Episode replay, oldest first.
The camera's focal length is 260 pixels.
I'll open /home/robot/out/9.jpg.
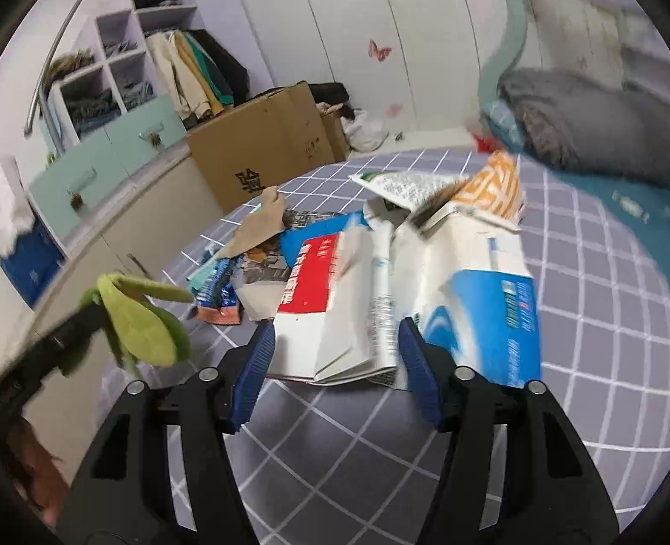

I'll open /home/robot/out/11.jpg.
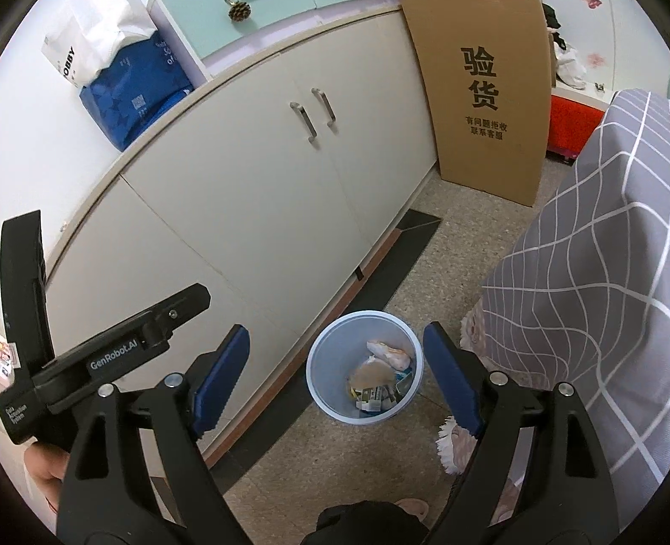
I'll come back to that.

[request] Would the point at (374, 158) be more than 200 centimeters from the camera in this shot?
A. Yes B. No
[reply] B. No
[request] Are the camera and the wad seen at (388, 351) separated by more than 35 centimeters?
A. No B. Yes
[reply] B. Yes
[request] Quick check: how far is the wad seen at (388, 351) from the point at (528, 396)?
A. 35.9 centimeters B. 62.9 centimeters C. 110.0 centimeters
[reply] B. 62.9 centimeters
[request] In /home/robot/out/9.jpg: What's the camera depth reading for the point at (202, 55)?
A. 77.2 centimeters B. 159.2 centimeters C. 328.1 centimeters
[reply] A. 77.2 centimeters
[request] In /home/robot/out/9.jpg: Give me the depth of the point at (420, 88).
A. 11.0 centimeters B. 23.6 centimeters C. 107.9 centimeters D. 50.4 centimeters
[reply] C. 107.9 centimeters
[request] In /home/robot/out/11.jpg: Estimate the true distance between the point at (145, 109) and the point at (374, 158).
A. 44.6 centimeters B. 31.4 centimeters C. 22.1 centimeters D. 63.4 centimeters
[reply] D. 63.4 centimeters
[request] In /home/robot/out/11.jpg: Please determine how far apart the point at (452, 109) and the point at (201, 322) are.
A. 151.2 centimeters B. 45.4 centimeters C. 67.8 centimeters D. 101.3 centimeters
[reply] D. 101.3 centimeters
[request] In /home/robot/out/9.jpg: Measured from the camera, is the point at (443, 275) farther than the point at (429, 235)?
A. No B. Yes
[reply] A. No
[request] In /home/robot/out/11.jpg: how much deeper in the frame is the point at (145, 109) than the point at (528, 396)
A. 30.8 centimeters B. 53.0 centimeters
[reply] A. 30.8 centimeters
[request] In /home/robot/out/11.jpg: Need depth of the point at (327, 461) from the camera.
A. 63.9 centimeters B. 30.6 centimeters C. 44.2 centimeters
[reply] A. 63.9 centimeters
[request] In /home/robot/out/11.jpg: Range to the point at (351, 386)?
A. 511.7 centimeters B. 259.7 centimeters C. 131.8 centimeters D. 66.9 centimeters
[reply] D. 66.9 centimeters
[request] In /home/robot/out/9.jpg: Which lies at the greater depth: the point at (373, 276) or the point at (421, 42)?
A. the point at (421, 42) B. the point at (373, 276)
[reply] A. the point at (421, 42)
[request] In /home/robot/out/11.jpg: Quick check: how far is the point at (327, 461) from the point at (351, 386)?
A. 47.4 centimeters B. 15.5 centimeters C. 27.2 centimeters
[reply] C. 27.2 centimeters
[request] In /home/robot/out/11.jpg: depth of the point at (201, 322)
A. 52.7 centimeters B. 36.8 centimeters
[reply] A. 52.7 centimeters
